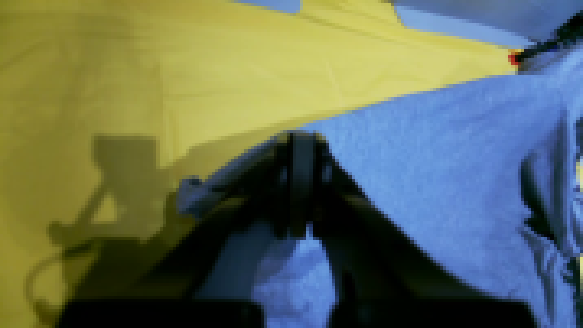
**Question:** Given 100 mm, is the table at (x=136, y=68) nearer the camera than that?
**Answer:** no

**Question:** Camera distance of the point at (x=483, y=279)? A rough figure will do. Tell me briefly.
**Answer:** Close to 255 mm.

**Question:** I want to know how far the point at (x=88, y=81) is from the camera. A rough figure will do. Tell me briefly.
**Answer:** The camera is 237 mm from the point at (x=88, y=81).

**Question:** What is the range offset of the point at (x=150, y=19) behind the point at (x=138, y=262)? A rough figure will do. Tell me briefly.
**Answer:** The gap is 80 mm.

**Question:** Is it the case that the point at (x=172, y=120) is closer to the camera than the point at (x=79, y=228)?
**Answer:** no

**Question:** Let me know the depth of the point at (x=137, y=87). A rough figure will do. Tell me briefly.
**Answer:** 250 mm, roughly.

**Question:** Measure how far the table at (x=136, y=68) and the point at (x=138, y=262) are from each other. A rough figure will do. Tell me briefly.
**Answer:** About 194 mm apart.

